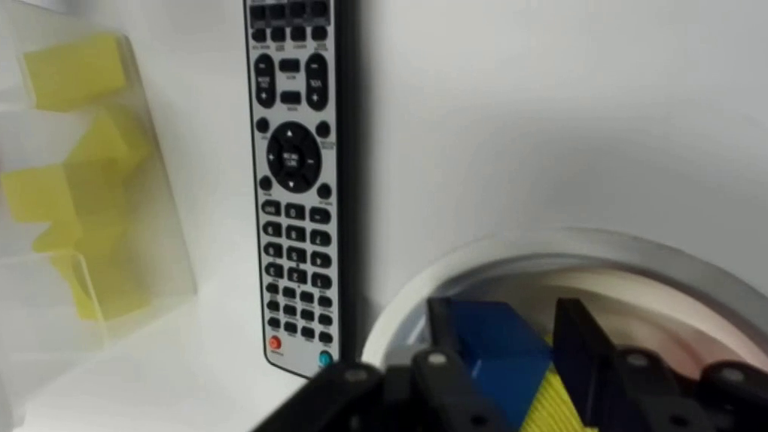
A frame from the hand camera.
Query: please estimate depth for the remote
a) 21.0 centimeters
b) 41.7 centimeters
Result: a
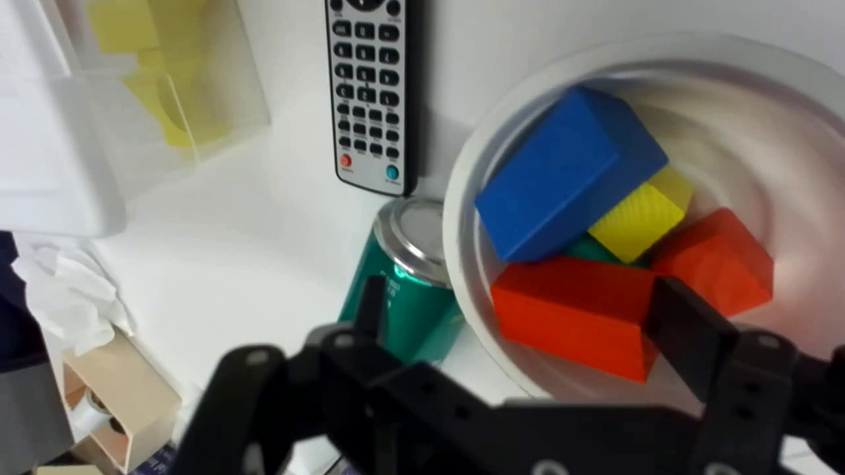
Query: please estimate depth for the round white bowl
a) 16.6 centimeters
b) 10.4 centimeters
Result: a
